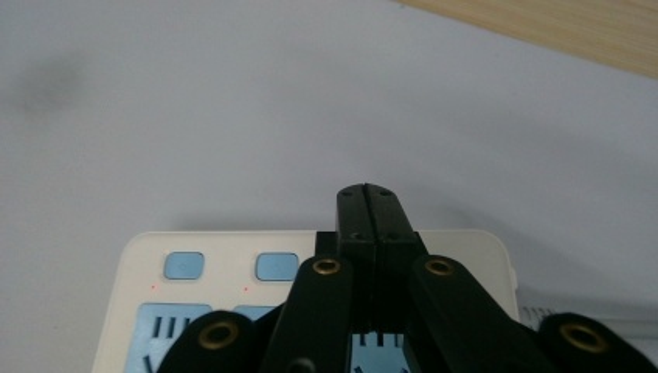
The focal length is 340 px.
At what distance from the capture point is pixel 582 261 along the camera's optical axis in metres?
0.151

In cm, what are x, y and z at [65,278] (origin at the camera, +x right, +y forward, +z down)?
(-14.4, 18.4, 5.1)

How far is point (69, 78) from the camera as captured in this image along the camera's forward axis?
240mm

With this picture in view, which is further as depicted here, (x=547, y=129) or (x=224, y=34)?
(x=224, y=34)

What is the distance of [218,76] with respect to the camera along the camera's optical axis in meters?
0.219

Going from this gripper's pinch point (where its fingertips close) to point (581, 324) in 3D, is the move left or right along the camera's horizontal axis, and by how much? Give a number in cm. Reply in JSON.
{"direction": "right", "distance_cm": 3.4}

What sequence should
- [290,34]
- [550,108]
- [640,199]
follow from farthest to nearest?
[290,34], [550,108], [640,199]

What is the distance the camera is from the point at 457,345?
0.052 m

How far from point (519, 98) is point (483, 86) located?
0.78 inches

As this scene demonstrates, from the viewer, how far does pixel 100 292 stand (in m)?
0.178

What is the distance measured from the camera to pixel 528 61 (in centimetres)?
19.0

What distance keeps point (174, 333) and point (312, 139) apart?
0.381 feet

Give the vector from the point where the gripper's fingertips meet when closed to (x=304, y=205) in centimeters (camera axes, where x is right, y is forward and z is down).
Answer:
(-2.1, 6.6, 0.4)

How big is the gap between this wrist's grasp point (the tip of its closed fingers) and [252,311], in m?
0.063

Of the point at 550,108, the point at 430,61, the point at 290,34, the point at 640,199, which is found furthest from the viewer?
the point at 290,34

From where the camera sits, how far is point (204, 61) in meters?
0.225

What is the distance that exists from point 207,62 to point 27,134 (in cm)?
13.2

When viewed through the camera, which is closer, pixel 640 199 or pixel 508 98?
pixel 640 199

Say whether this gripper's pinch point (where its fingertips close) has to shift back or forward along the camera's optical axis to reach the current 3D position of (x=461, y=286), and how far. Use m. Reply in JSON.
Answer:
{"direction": "back", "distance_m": 0.048}

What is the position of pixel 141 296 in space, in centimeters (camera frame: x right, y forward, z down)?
(-8.0, 14.4, 4.7)

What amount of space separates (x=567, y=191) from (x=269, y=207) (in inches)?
5.85

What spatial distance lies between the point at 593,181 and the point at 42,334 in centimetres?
28.9

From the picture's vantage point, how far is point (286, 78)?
210mm

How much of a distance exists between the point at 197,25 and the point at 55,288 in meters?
0.187

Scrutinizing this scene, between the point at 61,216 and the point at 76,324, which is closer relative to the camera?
the point at 76,324

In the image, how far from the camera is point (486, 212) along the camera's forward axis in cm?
16.4

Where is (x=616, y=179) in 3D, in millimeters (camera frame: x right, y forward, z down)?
(138, 161, -3)
